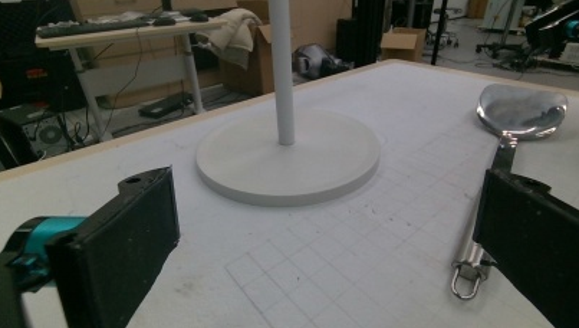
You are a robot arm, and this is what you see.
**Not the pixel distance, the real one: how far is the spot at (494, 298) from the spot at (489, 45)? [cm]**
386.3 cm

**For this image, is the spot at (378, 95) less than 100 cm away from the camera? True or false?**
true

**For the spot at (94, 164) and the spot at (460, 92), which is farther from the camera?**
the spot at (460, 92)

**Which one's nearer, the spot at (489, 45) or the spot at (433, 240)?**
the spot at (433, 240)

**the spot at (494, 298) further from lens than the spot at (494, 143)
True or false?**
false

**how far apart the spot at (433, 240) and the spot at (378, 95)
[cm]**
33.4 cm

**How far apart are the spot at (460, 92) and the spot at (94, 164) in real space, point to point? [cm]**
55.4 cm

